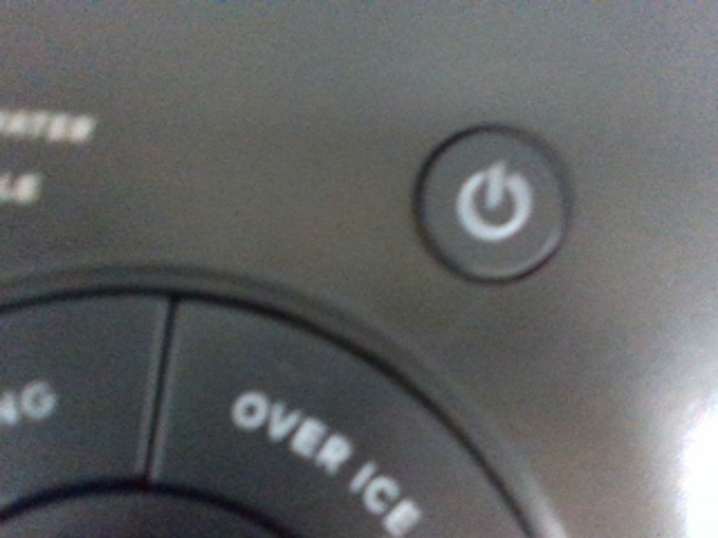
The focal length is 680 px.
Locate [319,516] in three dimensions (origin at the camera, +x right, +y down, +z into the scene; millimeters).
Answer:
(-4, 18, 50)

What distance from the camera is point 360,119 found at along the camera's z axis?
0.054 meters

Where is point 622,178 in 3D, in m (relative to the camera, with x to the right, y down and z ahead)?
(0.020, -0.007, 0.056)

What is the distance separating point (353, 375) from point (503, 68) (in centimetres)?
2.7

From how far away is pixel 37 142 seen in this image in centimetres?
5.2

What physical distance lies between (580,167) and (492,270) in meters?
0.011

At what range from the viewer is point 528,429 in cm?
5.2

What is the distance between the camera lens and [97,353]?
0.049 metres

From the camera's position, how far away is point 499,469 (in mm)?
51

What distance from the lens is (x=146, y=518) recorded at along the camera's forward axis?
0.160 ft

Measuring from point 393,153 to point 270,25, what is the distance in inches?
0.55

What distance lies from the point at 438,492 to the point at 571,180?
0.086 feet

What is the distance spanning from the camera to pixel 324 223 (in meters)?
0.053

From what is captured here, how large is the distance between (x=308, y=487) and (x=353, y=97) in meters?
0.030

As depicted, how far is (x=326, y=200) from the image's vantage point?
0.053 meters

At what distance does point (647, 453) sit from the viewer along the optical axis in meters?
0.053

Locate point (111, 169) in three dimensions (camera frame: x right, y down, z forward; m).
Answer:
(-0.019, -0.007, 0.052)

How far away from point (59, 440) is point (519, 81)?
0.044m
